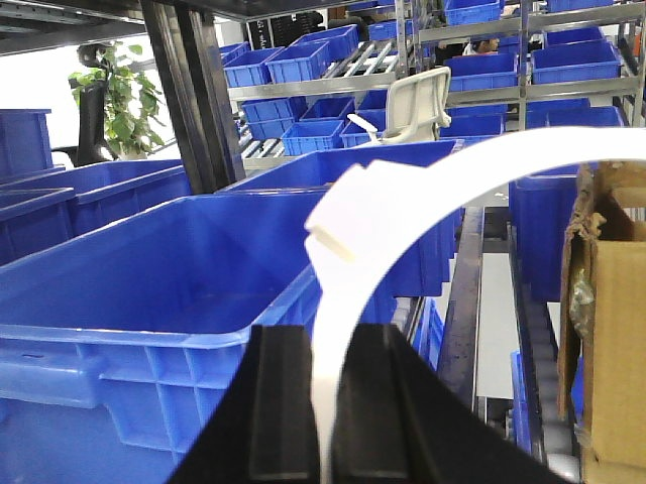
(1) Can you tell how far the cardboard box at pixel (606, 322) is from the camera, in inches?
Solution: 10.7 in
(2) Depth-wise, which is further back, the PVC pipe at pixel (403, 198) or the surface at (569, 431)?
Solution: The surface at (569, 431)
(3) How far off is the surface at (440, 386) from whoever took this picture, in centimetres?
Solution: 9.2 cm
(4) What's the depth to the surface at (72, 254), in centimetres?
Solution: 53.1 cm
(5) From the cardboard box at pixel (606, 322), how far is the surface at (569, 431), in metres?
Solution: 0.168 m
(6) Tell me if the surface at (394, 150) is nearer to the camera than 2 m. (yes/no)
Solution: Yes
